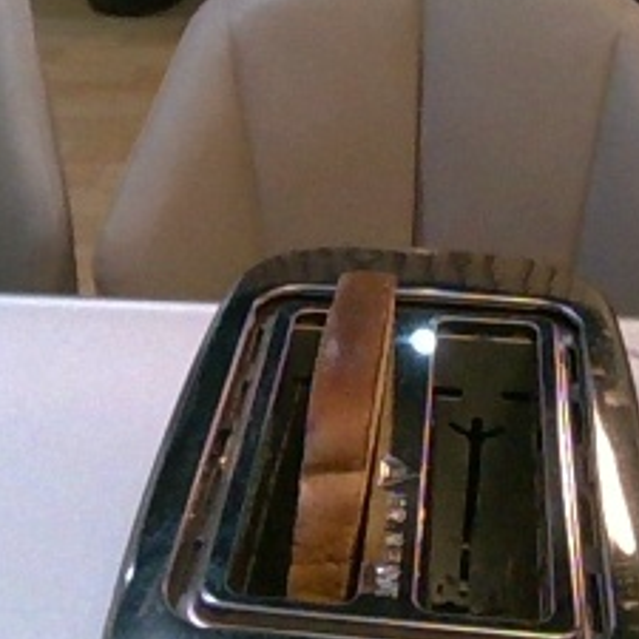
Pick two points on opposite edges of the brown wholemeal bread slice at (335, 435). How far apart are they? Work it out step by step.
Real span: about 2.0 cm
Opposite edges: (305, 430), (375, 443)
Span in pixels = sqrt((375 - 305)^2 + (443 - 430)^2) = 71 px
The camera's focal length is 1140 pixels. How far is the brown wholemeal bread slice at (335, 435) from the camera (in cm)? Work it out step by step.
Distance from the camera = focal length * real span / span in pixels = 1140 * 2.0 / 71 = 32.1 cm
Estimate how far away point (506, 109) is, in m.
0.894
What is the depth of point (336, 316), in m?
0.360
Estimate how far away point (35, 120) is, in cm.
90.4
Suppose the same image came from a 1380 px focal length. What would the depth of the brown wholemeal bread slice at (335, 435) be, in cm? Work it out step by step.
Distance from the camera = focal length * real span / span in pixels = 1380 * 2.0 / 71 = 38.9 cm
